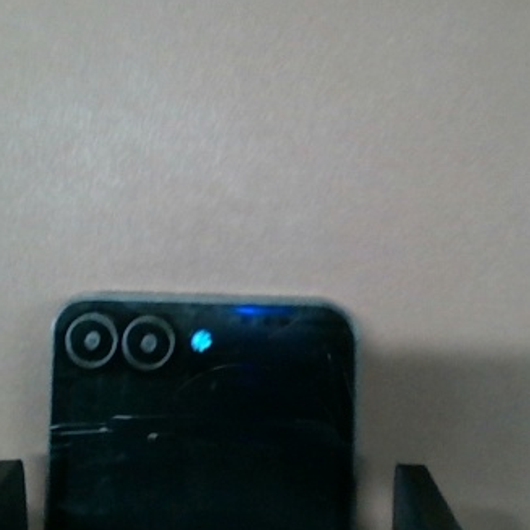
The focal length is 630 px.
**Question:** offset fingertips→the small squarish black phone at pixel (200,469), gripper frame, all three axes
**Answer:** Left by 0.1in; up by 0.3in; back by 0.5in.

